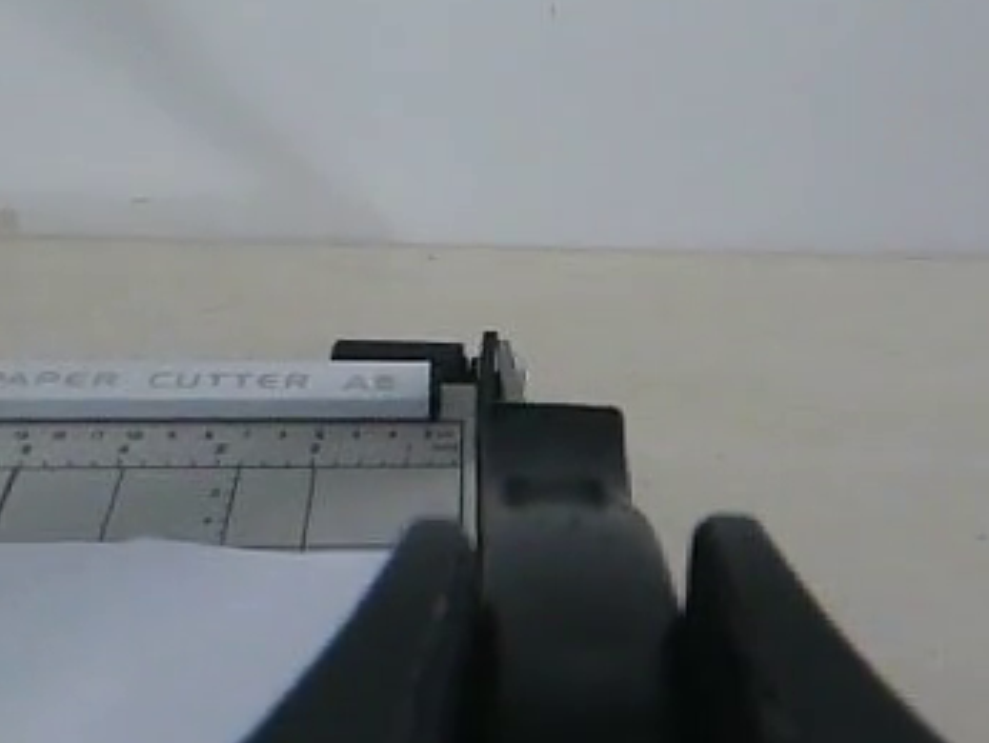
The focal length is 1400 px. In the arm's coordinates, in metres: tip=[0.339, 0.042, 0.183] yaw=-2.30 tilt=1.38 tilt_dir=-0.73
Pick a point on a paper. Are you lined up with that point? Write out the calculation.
Paper: at (47, 712)
Going straight down, the gripper lands at: (575, 616)
Gap right in the image ≈ -0.108 m
Gap up in the image ≈ 0.124 m (measured in the arm's xy plane; from this camera angle, the point appears below the landing spot)
Image right, in the arm's axes = (cos(yaw), sin(yaw)) = (cos(-2.30), sin(-2.30)) = (-0.666, -0.746)
Image up, in the arm's axes = (-sin(yaw), cos(yaw)) = (0.746, -0.666)
Move = gap right · image right + gap up · image up = -0.108 · (-0.666, -0.746) + 0.124 · (0.746, -0.666) = (0.164, -0.002) m
New position = tip + move = (0.339, 0.042) + (0.164, -0.002) = (0.503, 0.040) m
Distance to move = √(0.164² + (-0.002)²) = 0.164 m
Lined up (within 0.02 m)? 0.164 ≥ 0.02, so no
